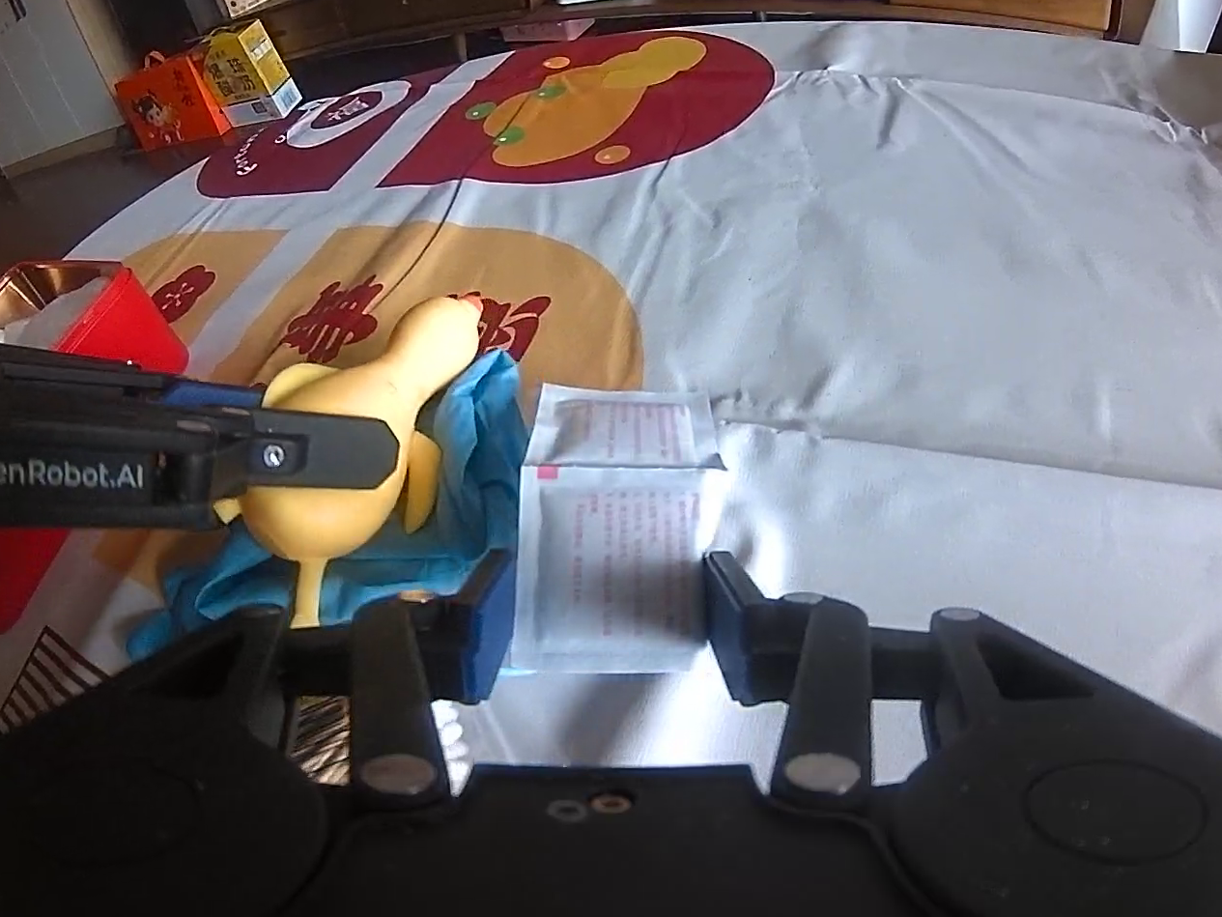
If the image were spun half a turn in its own plane, would the yellow duck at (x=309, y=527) lie to the left or right of the paper slip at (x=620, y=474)?
[A] left
[B] right

B

Suppose someone pokes the yellow duck so it slides left in the picture; does it go toward the centre or away from the centre of the frame?
[A] toward the centre
[B] away from the centre

B

